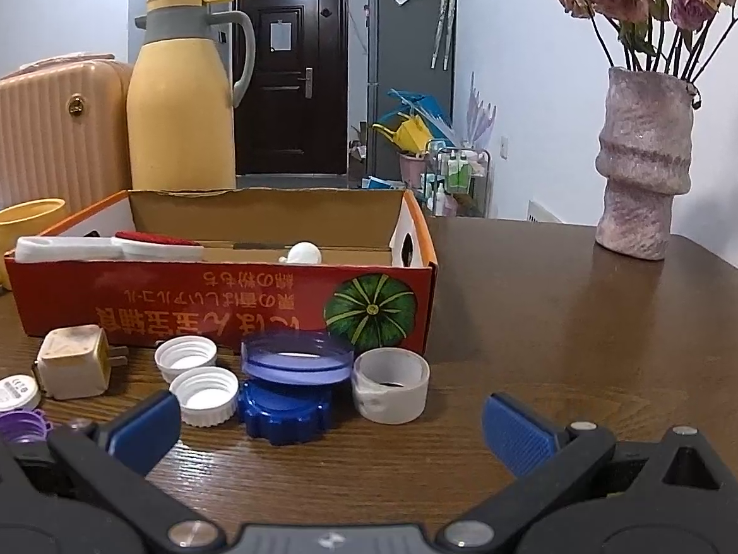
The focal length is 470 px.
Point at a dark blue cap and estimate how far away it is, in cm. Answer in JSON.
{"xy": [285, 415], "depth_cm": 24.0}
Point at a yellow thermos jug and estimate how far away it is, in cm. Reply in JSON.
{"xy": [182, 102], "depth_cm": 51.4}
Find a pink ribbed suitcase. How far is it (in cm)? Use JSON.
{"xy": [46, 130], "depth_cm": 51.2}
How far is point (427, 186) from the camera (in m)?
2.32
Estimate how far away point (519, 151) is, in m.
1.63
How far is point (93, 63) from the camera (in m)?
0.49
